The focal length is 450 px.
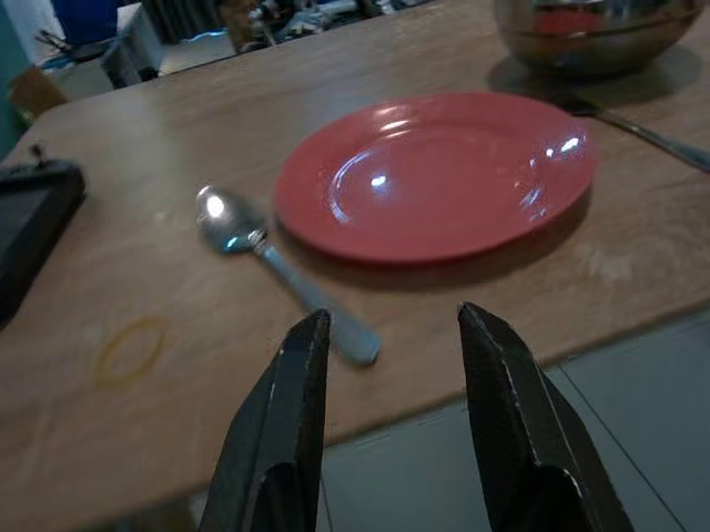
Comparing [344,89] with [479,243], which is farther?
[344,89]

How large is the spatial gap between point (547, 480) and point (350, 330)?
0.140 meters

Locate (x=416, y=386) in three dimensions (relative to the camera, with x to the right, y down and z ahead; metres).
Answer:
(0.022, 0.047, 0.179)

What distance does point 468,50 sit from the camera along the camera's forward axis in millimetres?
473

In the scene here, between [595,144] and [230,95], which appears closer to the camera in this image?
[595,144]

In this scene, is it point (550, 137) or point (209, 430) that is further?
point (550, 137)

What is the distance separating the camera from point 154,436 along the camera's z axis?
18.4cm

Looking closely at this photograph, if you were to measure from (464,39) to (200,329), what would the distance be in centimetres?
44.8

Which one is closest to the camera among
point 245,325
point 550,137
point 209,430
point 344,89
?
point 209,430

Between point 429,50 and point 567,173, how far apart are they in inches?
12.34

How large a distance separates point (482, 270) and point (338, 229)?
0.260 ft

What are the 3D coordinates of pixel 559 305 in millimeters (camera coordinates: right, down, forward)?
(86, 17, 195)

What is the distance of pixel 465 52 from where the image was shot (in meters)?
0.469

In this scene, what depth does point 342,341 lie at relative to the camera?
7.90 inches

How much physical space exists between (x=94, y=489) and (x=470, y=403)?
0.511 feet

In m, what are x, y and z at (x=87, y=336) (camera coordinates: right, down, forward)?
(-0.145, 0.037, 0.239)

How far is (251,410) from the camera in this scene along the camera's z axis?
0.074 m

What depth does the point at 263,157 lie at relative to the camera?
36.6cm

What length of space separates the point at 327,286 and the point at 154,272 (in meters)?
0.115

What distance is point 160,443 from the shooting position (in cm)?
18.1

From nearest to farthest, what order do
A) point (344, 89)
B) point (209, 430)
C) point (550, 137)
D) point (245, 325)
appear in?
point (209, 430)
point (245, 325)
point (550, 137)
point (344, 89)

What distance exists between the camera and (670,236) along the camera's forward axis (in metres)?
0.214

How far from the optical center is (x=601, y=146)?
0.282m
